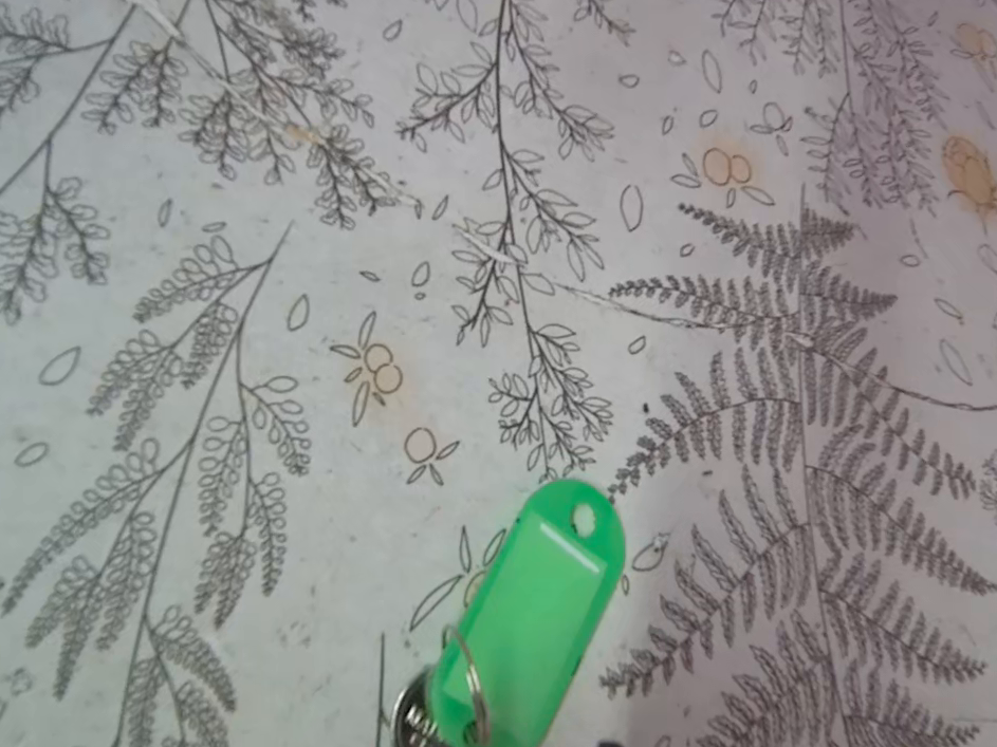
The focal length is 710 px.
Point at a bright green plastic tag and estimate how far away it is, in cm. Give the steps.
Location: (528, 623)
Opposite edges: (474, 599), (583, 651)
Span in pixels = sqrt((583 - 474)^2 + (651 - 599)^2) = 121 px
Physical span ≈ 2.2 cm
Distance from the camera = focal length * physical span / span in pixels = 710 * 2.2 / 121 = 12.9 cm
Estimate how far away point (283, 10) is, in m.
0.139
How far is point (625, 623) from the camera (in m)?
0.132
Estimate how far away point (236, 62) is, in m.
0.133
